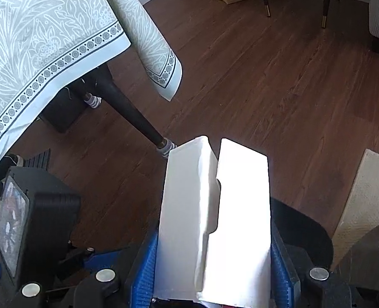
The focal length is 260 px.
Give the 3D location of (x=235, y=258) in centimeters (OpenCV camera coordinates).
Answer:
(1.5, 3.6, 8.4)

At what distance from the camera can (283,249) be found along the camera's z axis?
8.8 centimetres

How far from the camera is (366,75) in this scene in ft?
2.53

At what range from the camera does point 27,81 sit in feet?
1.09

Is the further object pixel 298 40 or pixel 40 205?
pixel 298 40

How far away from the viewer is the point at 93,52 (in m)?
0.37

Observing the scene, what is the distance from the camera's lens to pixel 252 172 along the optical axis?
112mm

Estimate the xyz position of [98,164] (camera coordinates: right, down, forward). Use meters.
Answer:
(-0.323, 0.037, 0.887)

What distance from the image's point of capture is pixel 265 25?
3.623 feet

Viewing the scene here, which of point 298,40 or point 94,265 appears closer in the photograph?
point 94,265

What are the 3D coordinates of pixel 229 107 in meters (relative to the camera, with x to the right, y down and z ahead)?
(0.134, -0.155, 0.858)

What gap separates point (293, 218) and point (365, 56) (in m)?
0.90

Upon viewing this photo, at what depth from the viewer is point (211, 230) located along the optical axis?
3.66 inches

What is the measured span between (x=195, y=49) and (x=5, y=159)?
102.7 cm

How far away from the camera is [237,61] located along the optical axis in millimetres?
989

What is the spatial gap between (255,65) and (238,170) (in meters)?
0.94

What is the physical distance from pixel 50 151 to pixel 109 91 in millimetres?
656

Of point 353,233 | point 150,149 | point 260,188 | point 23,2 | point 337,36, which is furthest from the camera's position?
point 337,36

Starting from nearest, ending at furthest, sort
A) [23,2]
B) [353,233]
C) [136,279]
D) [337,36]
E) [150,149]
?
[136,279], [23,2], [353,233], [150,149], [337,36]

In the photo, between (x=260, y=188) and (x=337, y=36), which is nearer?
(x=260, y=188)

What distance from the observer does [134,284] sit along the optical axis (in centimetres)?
7.6

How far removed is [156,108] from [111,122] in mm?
198

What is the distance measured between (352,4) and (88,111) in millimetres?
1492
